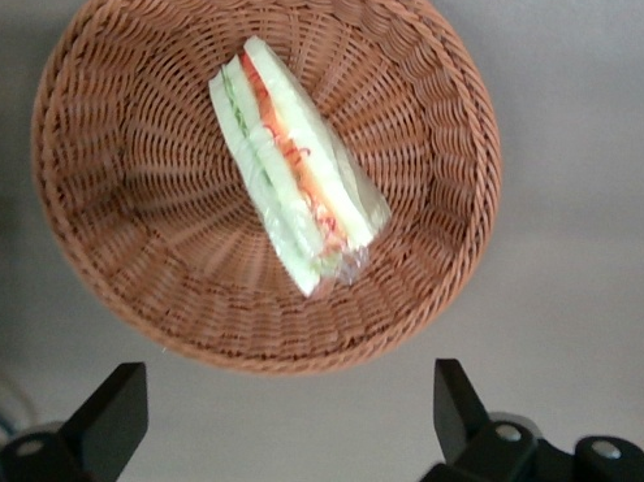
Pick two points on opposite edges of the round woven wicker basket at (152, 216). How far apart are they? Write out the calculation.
Real size ~ 28.4 cm
Edges: (33, 153), (498, 153)
Apparent size = 498 - 33 = 465 px
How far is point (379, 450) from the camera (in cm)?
46.5
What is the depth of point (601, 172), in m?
0.38
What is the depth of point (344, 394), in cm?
44.2
